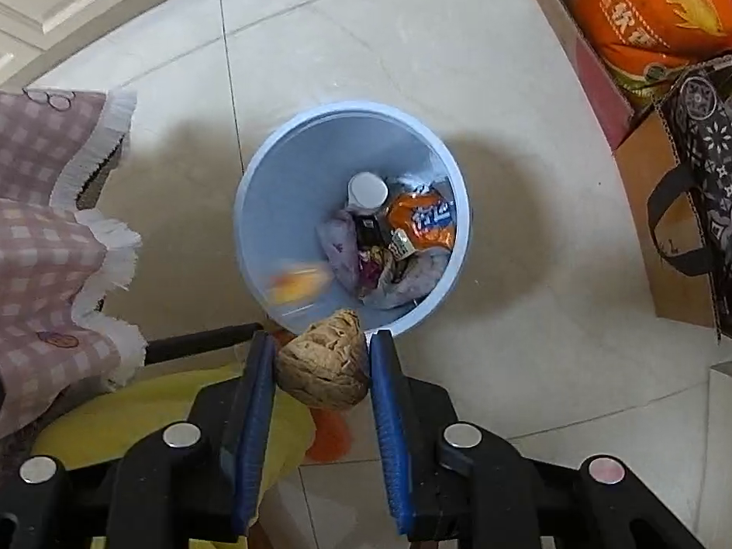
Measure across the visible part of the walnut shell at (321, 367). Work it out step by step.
True size ≈ 2.2 cm
Edge pixels: (319, 322), (324, 408)
Size in pixels = √((324 − 319)² + (408 − 322)²) = 86 px
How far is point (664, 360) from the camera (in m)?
0.557
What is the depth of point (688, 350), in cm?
54.4
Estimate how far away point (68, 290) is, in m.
0.306
